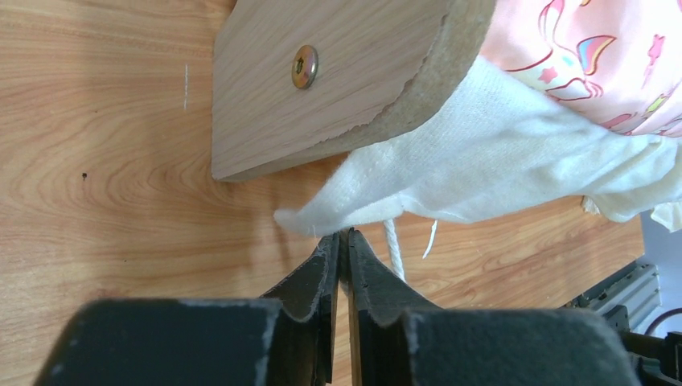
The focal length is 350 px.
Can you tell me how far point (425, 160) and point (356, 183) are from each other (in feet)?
0.070

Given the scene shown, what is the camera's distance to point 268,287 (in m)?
0.189

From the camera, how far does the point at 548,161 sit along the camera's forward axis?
6.02 inches

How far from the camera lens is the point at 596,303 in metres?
0.473

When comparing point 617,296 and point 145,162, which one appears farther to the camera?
point 617,296

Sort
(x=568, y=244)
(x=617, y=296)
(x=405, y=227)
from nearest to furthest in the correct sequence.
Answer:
(x=405, y=227) < (x=568, y=244) < (x=617, y=296)

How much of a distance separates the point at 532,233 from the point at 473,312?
0.379 meters

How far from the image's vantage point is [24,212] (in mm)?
132

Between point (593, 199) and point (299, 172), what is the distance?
0.809 ft

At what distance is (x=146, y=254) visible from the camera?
0.156 metres

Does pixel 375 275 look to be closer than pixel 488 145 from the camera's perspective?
Yes

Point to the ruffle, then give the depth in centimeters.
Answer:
(482,153), 15.3 centimeters

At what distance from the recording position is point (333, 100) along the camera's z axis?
8.7cm

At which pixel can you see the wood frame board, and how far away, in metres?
(338, 72), 0.086 metres

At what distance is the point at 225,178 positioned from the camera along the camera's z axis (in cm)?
16.4

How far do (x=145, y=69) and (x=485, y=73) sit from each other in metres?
0.149

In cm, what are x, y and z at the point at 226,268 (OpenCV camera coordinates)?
(-6.2, 3.7, 17.6)

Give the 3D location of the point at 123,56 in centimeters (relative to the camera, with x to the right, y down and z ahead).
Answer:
(-10.1, -6.3, 15.5)

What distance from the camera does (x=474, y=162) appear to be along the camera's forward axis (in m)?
0.159
